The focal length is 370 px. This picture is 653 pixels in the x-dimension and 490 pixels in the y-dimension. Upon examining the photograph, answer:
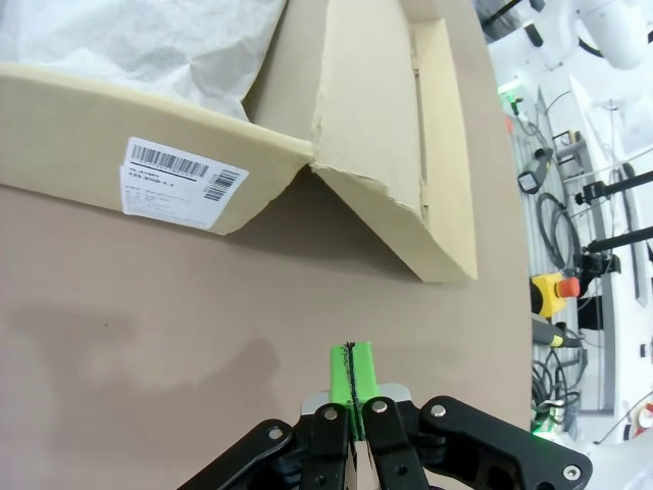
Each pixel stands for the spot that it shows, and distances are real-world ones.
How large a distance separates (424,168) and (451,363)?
18.7cm

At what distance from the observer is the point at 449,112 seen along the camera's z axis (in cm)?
34.9

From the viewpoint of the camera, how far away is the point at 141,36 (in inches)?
5.65

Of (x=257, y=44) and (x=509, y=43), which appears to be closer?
(x=257, y=44)

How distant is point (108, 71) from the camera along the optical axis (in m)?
0.137

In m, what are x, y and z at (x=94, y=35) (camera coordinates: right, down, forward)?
(-0.112, -0.103, 0.130)

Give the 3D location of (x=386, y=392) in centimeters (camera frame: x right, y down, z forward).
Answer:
(1.9, 4.6, 11.5)

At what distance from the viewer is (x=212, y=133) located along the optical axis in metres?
0.121

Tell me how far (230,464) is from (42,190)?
0.189m

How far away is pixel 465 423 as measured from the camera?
91mm

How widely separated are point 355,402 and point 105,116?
0.130 m

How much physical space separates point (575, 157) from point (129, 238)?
45.64 inches

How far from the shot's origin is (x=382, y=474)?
74 millimetres

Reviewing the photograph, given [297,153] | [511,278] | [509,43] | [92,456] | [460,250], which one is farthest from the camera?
[509,43]

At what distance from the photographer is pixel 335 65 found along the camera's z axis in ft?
0.498

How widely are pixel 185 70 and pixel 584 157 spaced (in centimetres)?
115.1

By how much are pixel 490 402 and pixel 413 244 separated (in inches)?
9.40

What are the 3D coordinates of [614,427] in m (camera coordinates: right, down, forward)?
(0.728, 0.448, 0.662)

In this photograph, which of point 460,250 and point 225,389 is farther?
point 460,250

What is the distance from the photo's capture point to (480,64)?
0.491 metres

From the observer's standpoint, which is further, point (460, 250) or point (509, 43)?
point (509, 43)

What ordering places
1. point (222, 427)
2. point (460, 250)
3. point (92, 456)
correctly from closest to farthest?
point (92, 456) < point (222, 427) < point (460, 250)

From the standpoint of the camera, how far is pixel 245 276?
235 mm
